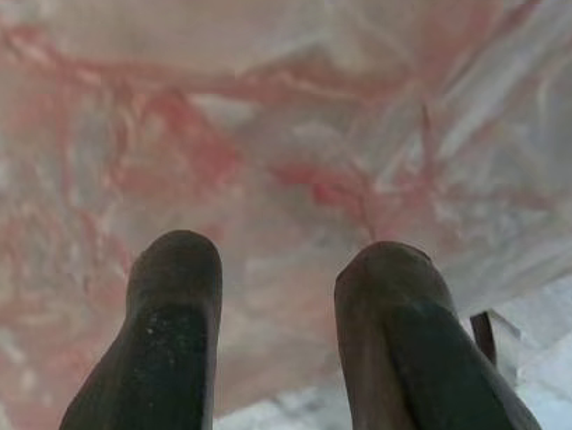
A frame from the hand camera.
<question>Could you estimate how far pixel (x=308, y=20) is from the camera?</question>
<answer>22.1 cm</answer>
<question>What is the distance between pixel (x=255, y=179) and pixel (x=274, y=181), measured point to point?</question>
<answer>1.1 cm</answer>
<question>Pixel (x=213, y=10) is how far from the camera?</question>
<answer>20.0 cm</answer>
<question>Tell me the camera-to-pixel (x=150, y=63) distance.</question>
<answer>20.4 cm</answer>
